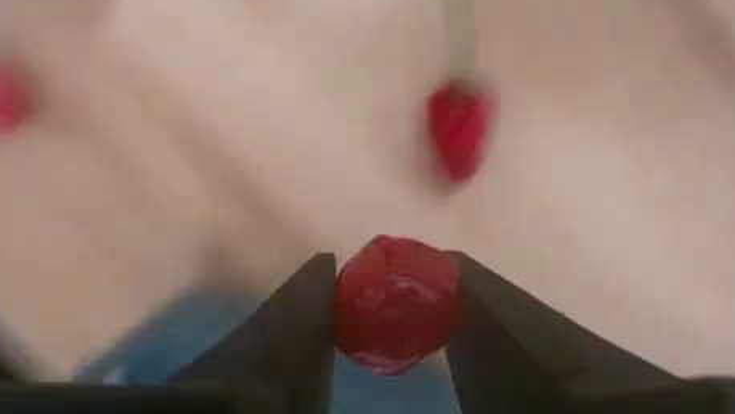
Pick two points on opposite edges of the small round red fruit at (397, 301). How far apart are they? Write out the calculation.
Real size: about 2.3 cm
Opposite edges: (397, 238), (397, 373)
Size in the image = 373 - 238 = 135 px
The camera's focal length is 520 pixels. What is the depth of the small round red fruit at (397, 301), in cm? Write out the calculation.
Distance = focal length * real size / size in the image = 520 * 2.3 / 135 = 8.9 cm
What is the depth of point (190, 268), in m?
0.236
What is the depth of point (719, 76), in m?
0.138
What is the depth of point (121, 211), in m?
0.234
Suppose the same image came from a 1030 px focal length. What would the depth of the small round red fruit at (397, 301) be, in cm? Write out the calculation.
Distance = focal length * real size / size in the image = 1030 * 2.3 / 135 = 17.5 cm
